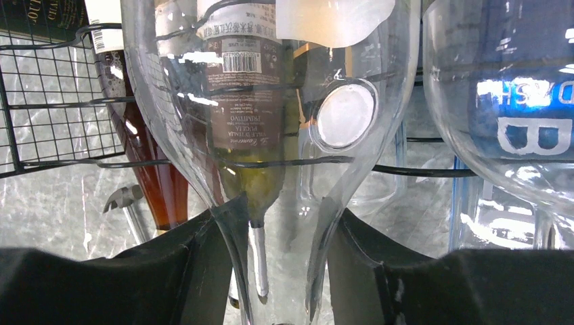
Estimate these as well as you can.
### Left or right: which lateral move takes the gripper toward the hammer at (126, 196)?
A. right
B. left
B.

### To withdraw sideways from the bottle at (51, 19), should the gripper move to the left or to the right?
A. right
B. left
A.

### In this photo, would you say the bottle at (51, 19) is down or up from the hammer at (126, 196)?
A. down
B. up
B.

